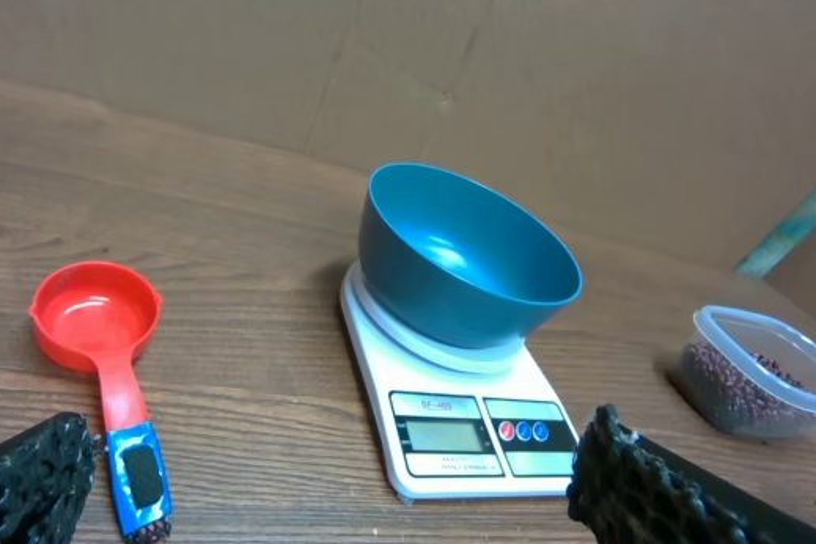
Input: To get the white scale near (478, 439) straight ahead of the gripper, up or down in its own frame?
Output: It's down.
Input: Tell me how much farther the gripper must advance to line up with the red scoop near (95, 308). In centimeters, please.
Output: Looks like 18.4 centimeters.
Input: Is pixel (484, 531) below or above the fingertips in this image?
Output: Pixel (484, 531) appears below the fingertips in the image.
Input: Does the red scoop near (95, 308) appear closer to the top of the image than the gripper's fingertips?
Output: Yes.
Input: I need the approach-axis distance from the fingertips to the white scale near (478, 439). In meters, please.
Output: About 0.167 meters, forward only.
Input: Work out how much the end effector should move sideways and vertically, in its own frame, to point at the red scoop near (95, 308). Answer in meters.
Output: The gripper should go 0.145 meters to the left and 0.083 meters down.
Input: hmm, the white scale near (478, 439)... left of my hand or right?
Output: The white scale near (478, 439)? right.
